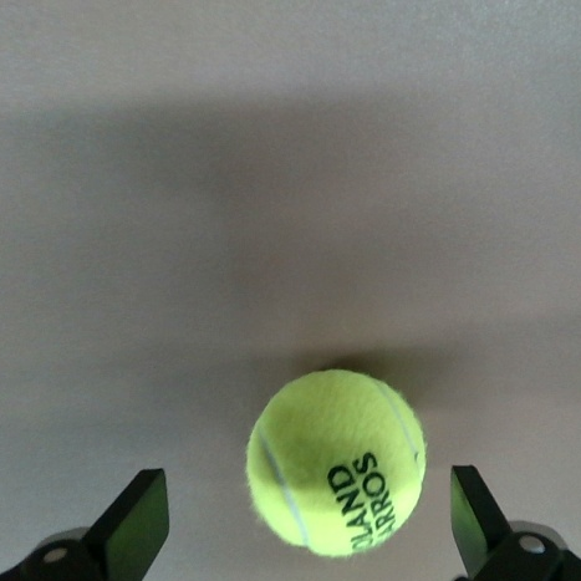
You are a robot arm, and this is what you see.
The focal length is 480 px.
Input: Give me the side offset to the tennis ball, measured from the fingertips.
Output: Right 0.9 centimeters
Input: For the gripper to line up with the tennis ball, what vertical move in the gripper's frame is needed?
Output: Up 0.8 centimeters
